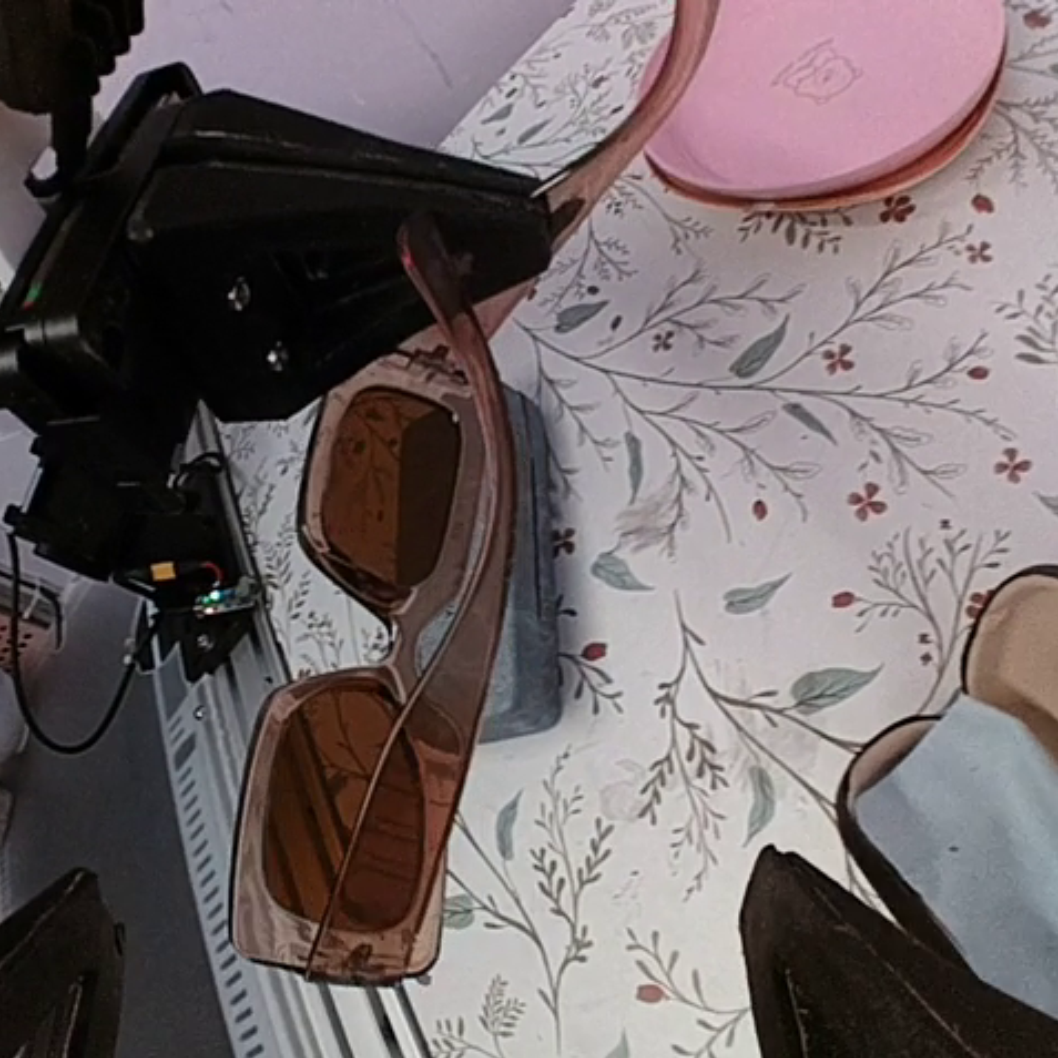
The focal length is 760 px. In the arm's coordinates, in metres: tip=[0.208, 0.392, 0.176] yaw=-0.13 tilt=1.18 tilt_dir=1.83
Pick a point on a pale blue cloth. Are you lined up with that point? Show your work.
Pale blue cloth: at (979, 819)
Where the gripper would land if it went straight down: (801, 907)
Error right in the image ≈ 0.061 m
Error up in the image ≈ 0.009 m
Image right, in the arm's axes = (cos(yaw), sin(yaw)) = (cos(-0.13), sin(-0.13)) = (0.992, -0.130)
Image up, in the arm's axes = (-sin(yaw), cos(yaw)) = (0.130, 0.992)
Move = error right × image right + error up × image up = 0.061 × (0.992, -0.130) + 0.009 × (0.130, 0.992) = (0.062, 0.001) m
Target = tip + move = (0.208, 0.392) + (0.062, 0.001) = (0.270, 0.393) m
Length of the move = √(0.062² + 0.001²) = 0.062 m
Lined up (within 0.02 m)? 0.062 ≥ 0.02, so no
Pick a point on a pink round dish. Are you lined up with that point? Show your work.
Pink round dish: at (815, 98)
Where the gripper would land if it went straight down: (801, 907)
Error right in the image ≈ 0.124 m
Error up in the image ≈ 0.318 m
Image right, in the arm's axes = (cos(yaw), sin(yaw)) = (cos(-0.13), sin(-0.13)) = (0.992, -0.130)
Image up, in the arm's axes = (-sin(yaw), cos(yaw)) = (0.130, 0.992)
Move = error right × image right + error up × image up = 0.124 × (0.992, -0.130) + 0.318 × (0.130, 0.992) = (0.164, 0.299) m
Target = tip + move = (0.208, 0.392) + (0.164, 0.299) = (0.372, 0.691) m
Length of the move = √(0.164² + 0.299²) = 0.341 m
Lined up (within 0.02 m)? 0.341 ≥ 0.02, so no
